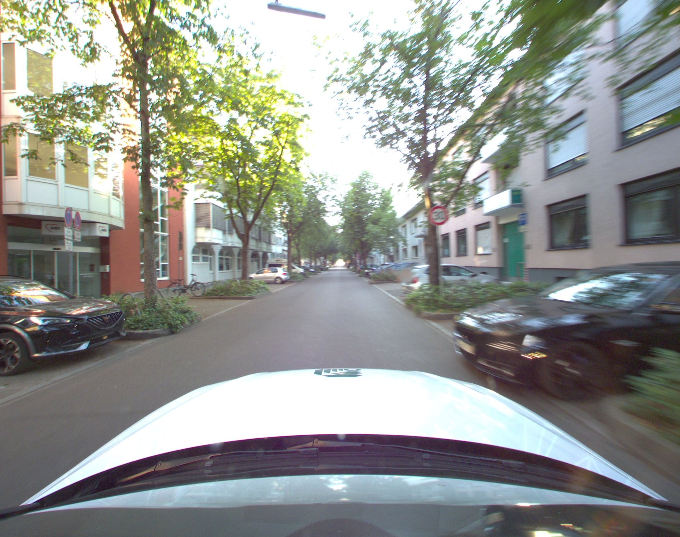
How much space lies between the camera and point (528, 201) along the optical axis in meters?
13.6

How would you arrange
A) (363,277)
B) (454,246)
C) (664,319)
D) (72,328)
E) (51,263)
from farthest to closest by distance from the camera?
(363,277), (454,246), (51,263), (72,328), (664,319)

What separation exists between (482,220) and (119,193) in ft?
64.5

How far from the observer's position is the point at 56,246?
11367 millimetres

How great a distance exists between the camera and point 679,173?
7.66 metres

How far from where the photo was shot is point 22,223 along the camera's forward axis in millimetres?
9747

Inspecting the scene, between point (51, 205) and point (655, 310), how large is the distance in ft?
50.3

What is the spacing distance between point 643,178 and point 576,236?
543 cm

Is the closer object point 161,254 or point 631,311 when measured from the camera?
point 631,311

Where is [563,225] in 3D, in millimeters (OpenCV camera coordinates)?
(9517, -1804, 12376)

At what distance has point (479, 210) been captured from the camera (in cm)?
1828

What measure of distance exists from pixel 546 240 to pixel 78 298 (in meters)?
16.0

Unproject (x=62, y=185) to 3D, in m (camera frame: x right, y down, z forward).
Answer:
(-10.03, -2.95, 10.02)

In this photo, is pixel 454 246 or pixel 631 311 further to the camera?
pixel 454 246

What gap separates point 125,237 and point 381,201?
26.8 m

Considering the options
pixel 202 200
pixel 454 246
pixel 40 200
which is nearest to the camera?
pixel 40 200

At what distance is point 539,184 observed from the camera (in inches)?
503

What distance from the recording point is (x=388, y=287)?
720 inches

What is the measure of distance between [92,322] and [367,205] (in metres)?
28.5

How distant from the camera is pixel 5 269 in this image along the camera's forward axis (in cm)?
923

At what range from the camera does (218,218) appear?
22.3 meters

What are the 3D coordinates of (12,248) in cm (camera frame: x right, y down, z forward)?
(-1154, -69, 981)

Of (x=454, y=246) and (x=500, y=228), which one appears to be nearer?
(x=500, y=228)
